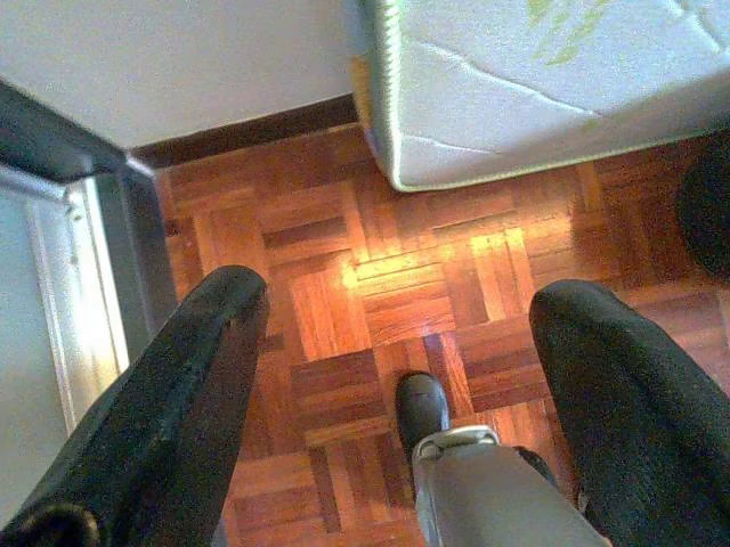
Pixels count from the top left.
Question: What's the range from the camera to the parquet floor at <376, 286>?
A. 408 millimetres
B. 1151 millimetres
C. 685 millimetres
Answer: C.

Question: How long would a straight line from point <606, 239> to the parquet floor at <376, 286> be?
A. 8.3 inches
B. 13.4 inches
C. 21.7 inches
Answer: B.

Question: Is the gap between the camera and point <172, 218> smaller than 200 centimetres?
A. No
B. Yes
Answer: B.

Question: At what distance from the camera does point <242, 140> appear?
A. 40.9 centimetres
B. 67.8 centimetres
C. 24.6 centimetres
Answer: B.

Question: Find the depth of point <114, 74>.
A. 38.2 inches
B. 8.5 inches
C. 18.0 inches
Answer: C.

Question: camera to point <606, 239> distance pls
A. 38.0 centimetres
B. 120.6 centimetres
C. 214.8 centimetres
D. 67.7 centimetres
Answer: D.

